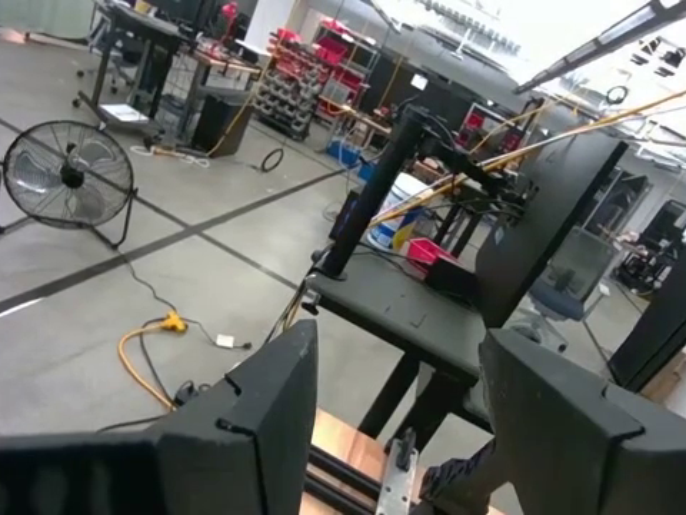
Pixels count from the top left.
how far between the spot at pixel column 303, row 118 and the spot at pixel column 233, row 160
1: 1.40 m
2: 0.95 m
=> 1
Does the spot at pixel column 233, row 160 sit beyond the 9 m mark from the camera?
1: No
2: Yes
=> 1
Say the depth of the spot at pixel column 55, row 355.
1: 16.06 m
2: 7.77 m
3: 3.76 m
4: 1.82 m
=> 4
Tell me the distance from the viewpoint to the spot at pixel column 303, row 118.
1: 2.99 m
2: 5.74 m
=> 2
I'd like to know the distance between the spot at pixel column 55, row 355 and the spot at pixel column 595, row 40.
1: 2.09 m
2: 3.99 m
=> 2
